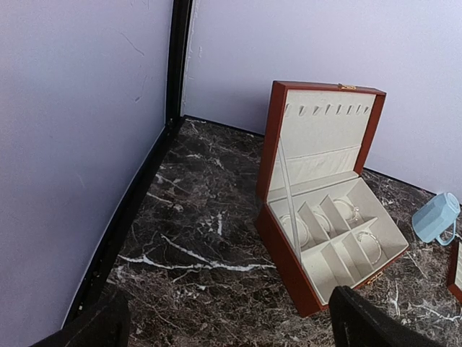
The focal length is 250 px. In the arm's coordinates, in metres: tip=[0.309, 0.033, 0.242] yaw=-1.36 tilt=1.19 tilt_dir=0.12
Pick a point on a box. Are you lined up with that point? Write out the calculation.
Box: at (326, 207)
Where the gripper would land if lowered vertically: (192, 344)
Offset right in the image ≈ 0.228 m
Offset up in the image ≈ 0.224 m
Image right, in the arm's axes = (cos(yaw), sin(yaw)) = (cos(-1.36), sin(-1.36)) = (0.209, -0.978)
Image up, in the arm's axes = (-sin(yaw), cos(yaw)) = (0.978, 0.209)
Move = offset right * image right + offset up * image up = 0.228 * (0.209, -0.978) + 0.224 * (0.978, 0.209) = (0.267, -0.176) m
New position = tip + move = (0.309, 0.033) + (0.267, -0.176) = (0.576, -0.143) m
Distance to move = sqrt(0.267^2 + (-0.176)^2) = 0.320 m
Lined up (within 0.02 m)? 0.320 >= 0.02, so no
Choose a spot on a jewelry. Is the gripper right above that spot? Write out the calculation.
Jewelry: at (364, 234)
Where the gripper would land if lowered vertically: (192, 344)
Offset right in the image ≈ 0.313 m
Offset up in the image ≈ 0.176 m
Image right, in the arm's axes = (cos(yaw), sin(yaw)) = (cos(-1.36), sin(-1.36)) = (0.209, -0.978)
Image up, in the arm's axes = (-sin(yaw), cos(yaw)) = (0.978, 0.209)
Move = offset right * image right + offset up * image up = 0.313 * (0.209, -0.978) + 0.176 * (0.978, 0.209) = (0.238, -0.269) m
New position = tip + move = (0.309, 0.033) + (0.238, -0.269) = (0.547, -0.236) m
Distance to move = sqrt(0.238^2 + (-0.269)^2) = 0.359 m
Lined up (within 0.02 m)? 0.359 >= 0.02, so no
